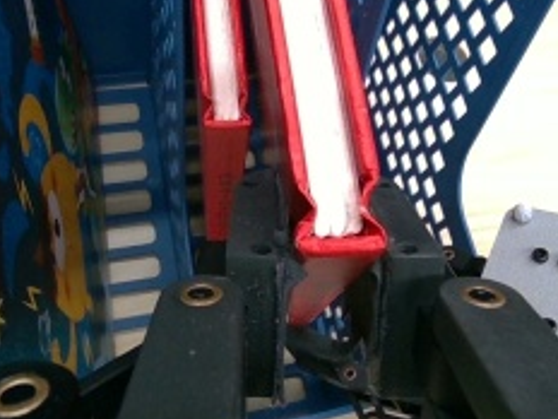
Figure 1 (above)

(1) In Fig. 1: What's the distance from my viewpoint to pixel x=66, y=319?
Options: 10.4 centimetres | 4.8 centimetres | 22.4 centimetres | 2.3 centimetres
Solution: 22.4 centimetres
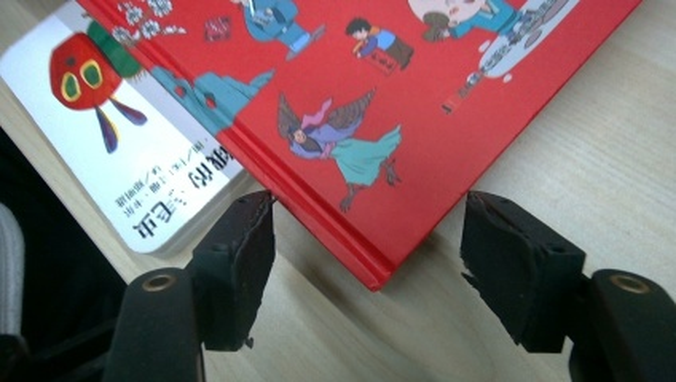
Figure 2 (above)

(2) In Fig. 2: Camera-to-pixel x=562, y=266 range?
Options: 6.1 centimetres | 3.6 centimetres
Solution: 6.1 centimetres
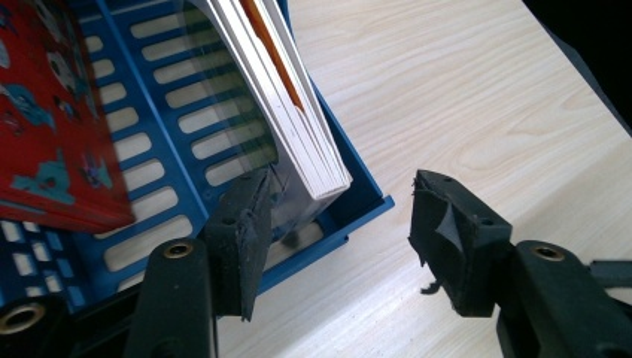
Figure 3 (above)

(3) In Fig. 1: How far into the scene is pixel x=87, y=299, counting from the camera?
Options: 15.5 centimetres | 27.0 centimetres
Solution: 27.0 centimetres
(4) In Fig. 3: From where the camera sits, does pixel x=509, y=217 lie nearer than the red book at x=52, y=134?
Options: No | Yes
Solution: No
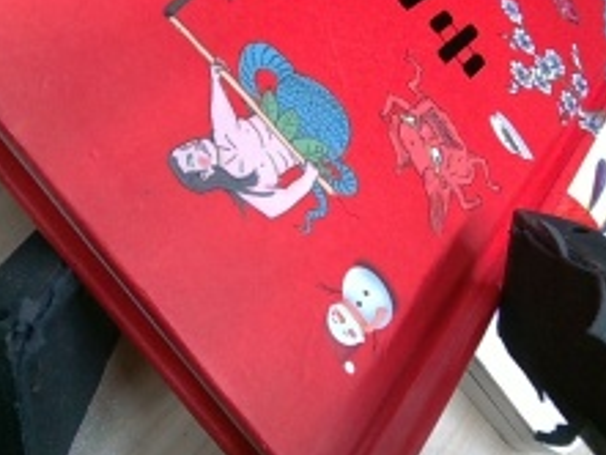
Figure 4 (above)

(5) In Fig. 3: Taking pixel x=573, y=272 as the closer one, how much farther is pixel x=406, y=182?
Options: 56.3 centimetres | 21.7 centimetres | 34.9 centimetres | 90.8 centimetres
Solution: 21.7 centimetres
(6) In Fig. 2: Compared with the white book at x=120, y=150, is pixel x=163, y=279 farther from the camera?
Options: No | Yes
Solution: No
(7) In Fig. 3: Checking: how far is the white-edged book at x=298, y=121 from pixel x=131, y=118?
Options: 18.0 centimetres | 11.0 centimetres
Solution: 18.0 centimetres
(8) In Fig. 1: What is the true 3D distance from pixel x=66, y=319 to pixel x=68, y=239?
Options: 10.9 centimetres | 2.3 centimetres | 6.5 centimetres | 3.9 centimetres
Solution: 3.9 centimetres
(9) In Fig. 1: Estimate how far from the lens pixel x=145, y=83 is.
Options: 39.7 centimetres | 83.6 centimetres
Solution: 39.7 centimetres
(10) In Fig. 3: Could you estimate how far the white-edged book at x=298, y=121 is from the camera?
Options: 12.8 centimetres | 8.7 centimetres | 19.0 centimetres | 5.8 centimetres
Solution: 12.8 centimetres
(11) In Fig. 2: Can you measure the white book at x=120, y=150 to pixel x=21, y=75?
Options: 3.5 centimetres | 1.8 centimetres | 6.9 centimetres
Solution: 6.9 centimetres
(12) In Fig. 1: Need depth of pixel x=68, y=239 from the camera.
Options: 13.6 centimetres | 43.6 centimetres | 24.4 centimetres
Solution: 24.4 centimetres
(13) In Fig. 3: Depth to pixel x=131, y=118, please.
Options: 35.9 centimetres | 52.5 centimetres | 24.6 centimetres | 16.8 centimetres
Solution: 24.6 centimetres
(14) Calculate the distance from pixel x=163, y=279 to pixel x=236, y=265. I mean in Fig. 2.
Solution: 1.3 centimetres.
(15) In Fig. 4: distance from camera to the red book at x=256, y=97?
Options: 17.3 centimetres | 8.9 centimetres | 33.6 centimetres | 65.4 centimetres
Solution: 8.9 centimetres
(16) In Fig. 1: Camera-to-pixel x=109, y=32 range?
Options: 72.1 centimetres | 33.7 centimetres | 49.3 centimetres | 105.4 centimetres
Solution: 33.7 centimetres
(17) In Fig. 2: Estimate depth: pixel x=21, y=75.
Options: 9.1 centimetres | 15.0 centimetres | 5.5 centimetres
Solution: 15.0 centimetres
